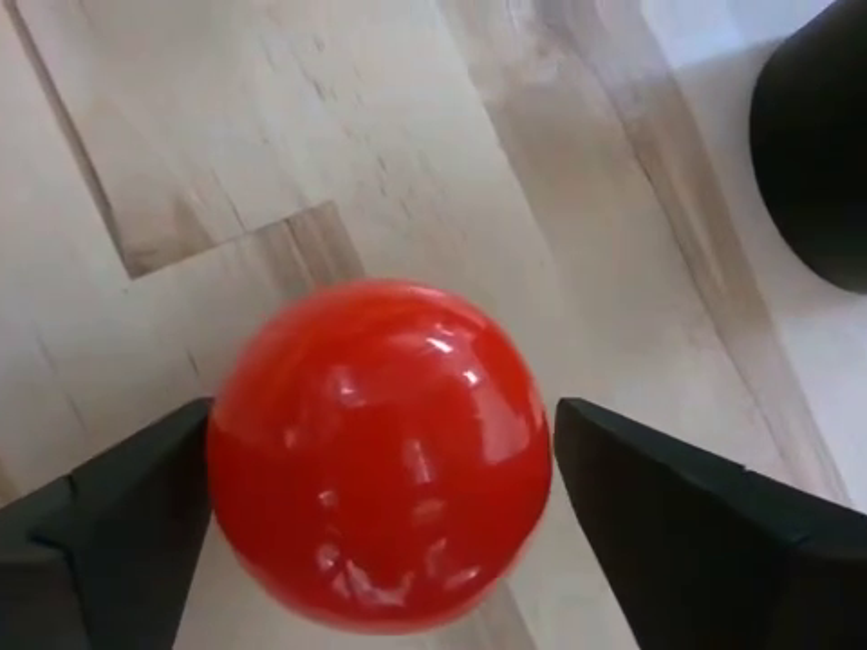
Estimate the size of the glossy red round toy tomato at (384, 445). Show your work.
Actual span ~ 5.3 cm
Opposite edges: (287, 605), (470, 305)
Apparent span = sqrt((470 - 287)**2 + (605 - 305)**2) = 351 px
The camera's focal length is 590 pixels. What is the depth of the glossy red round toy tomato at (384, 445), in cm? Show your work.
Depth = focal length * actual span / apparent span = 590 * 5.3 / 351 = 8.9 cm
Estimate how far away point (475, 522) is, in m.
0.084
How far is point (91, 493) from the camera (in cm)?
7.0
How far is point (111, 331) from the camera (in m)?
0.113
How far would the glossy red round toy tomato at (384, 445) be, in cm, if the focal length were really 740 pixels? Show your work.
Depth = focal length * actual span / apparent span = 740 * 5.3 / 351 = 11.2 cm
